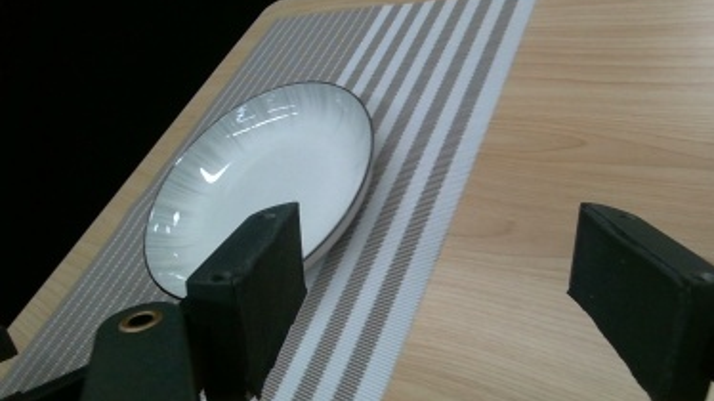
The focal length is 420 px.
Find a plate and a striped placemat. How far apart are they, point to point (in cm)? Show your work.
Plate: at (285, 151), depth: about 33.1 cm
Striped placemat: at (420, 56), depth: about 33.8 cm
Gap across the image: about 13.4 cm
Depth gap = 33.8 - 33.1 = 0.7 cm
Total distance = sqrt(gap across the image^2 + depth gap^2) = sqrt(13.4^2 + 0.7^2) = 13.4 cm
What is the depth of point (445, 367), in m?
0.199
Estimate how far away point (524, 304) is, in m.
0.201
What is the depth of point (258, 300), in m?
0.074
